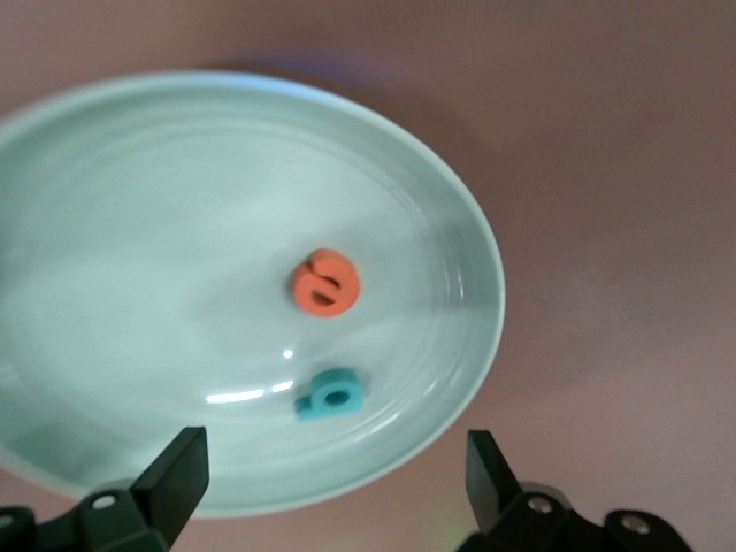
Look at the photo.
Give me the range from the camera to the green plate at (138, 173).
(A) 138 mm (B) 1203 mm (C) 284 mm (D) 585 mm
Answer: (A)
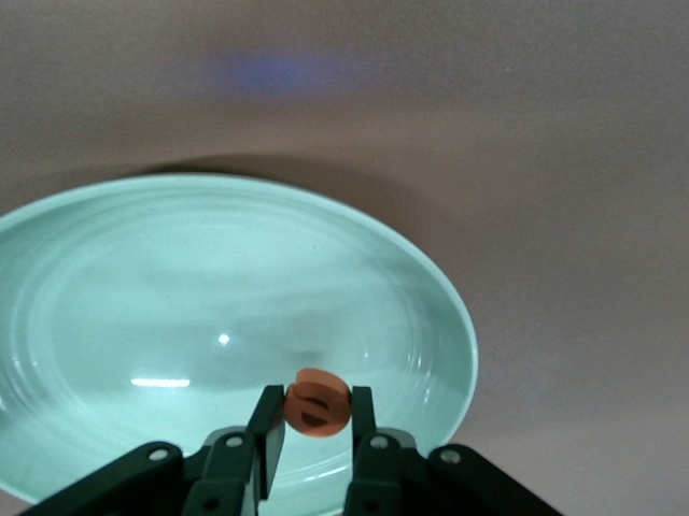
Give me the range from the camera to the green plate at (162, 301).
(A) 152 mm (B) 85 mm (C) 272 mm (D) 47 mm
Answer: (A)
